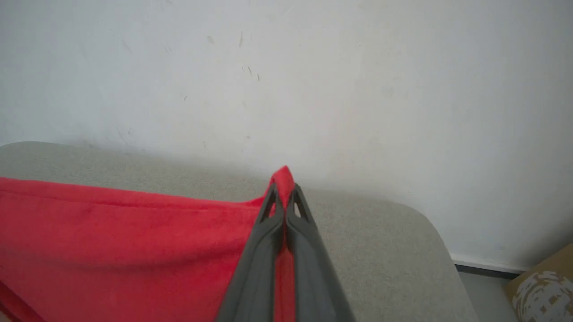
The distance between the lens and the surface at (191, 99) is 516 millimeters.
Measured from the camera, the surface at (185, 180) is 472 millimeters away.
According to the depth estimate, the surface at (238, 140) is 568 millimeters from the camera.
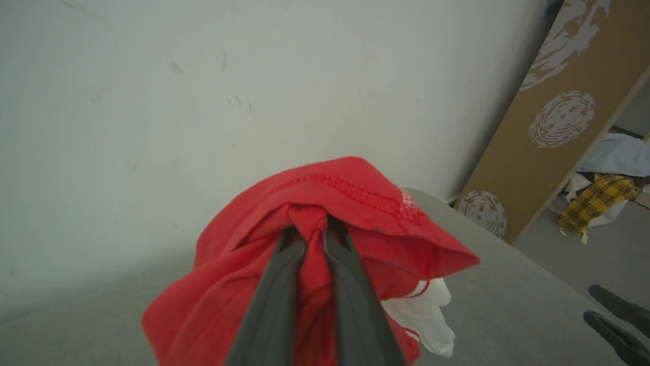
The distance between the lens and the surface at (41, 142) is 286 millimeters.
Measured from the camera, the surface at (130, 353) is 256 millimeters away.
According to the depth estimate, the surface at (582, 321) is 363 millimeters from the camera.
